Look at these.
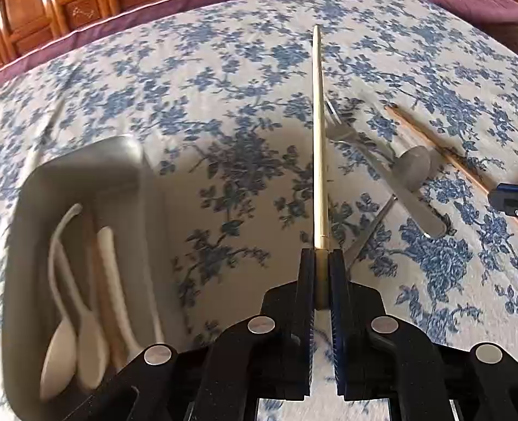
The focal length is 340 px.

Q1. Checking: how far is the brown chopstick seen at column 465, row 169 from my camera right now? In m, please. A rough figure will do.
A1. roughly 0.25 metres

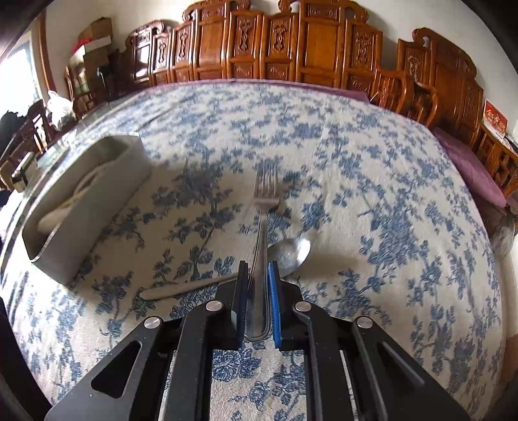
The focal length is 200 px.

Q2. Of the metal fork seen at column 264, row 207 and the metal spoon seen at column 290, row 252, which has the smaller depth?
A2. the metal spoon

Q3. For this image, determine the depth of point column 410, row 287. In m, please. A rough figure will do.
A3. roughly 0.13 metres

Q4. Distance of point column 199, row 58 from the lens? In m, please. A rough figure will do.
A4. roughly 0.99 metres

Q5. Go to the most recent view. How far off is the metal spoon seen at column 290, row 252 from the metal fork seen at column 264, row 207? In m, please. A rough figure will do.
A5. roughly 0.06 metres

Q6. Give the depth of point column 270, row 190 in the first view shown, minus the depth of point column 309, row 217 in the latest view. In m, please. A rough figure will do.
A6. 0.08 metres

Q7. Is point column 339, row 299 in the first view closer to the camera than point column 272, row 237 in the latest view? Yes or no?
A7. yes

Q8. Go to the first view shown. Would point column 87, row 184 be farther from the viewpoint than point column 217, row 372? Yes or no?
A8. yes

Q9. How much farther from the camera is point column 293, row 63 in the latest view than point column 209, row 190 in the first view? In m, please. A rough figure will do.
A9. 0.60 metres

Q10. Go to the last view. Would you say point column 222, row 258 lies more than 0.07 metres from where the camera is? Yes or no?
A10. yes

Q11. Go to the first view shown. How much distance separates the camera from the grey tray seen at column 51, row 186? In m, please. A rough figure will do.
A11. roughly 0.26 metres

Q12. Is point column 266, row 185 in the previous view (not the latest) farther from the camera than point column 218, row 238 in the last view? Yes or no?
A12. yes

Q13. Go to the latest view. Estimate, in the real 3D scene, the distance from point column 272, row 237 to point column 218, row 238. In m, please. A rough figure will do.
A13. roughly 0.05 metres

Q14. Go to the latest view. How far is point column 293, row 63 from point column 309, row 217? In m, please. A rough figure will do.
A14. roughly 1.13 metres

